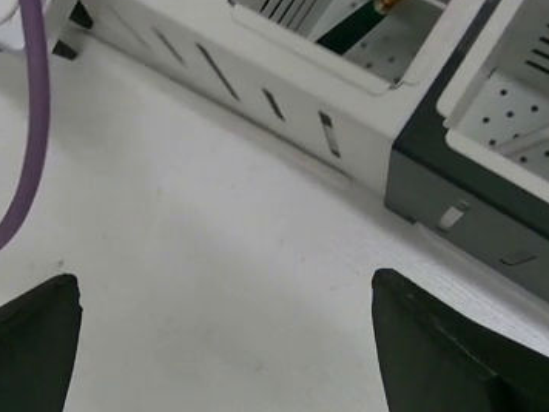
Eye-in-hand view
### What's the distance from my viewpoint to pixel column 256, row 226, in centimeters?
35.5cm or so.

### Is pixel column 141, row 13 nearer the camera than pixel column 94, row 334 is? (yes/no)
Yes

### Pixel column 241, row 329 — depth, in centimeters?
Close to 34.6cm.

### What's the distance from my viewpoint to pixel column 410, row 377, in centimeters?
Pixel column 410, row 377 sits about 11.5cm away.

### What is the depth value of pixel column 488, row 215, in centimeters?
Its depth is about 22.1cm.

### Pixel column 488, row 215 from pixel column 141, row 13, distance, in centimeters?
Straight line: 16.6cm.

